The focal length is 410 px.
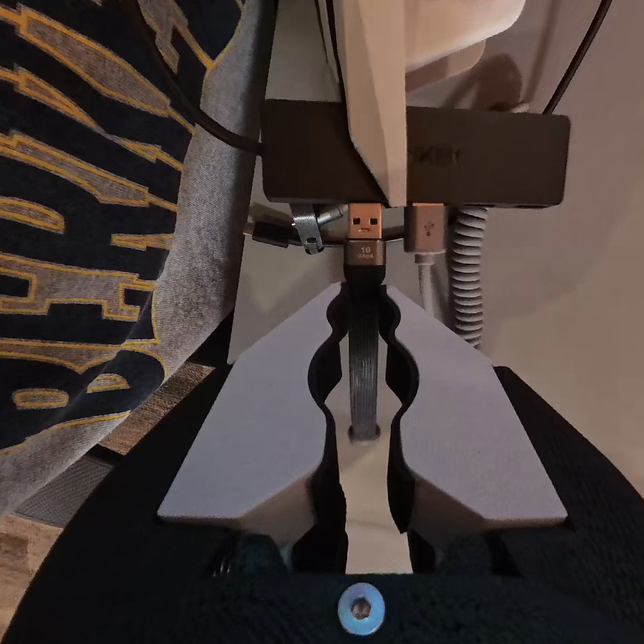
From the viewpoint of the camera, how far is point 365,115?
0.124 metres

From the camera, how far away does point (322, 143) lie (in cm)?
14.0

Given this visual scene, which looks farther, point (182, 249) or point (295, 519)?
point (182, 249)

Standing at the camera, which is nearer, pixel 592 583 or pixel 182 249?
pixel 592 583

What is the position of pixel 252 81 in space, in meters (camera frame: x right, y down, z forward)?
(-0.039, -0.142, 0.248)

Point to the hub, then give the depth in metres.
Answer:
(485, 158), 0.138 metres

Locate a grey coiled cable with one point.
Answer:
[466,274]

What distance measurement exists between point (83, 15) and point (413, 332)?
173 mm

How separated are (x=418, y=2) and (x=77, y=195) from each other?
0.495 ft

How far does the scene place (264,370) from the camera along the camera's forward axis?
3.79 inches

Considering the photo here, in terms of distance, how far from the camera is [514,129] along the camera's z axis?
0.137m

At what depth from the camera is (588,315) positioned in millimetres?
224

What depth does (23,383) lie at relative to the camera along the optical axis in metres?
0.194

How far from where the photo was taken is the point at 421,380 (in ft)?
0.293

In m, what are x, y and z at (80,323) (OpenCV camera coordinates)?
(-0.112, 0.000, 0.207)

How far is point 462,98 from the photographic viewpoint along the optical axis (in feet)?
0.708

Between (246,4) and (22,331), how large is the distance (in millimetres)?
198

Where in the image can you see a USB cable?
(363,364)

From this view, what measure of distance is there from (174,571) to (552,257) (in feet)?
0.770

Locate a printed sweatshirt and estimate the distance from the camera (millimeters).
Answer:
(35, 152), 165 millimeters

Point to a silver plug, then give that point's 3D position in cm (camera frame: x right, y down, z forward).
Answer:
(427, 227), at (3.8, -3.4, 14.3)
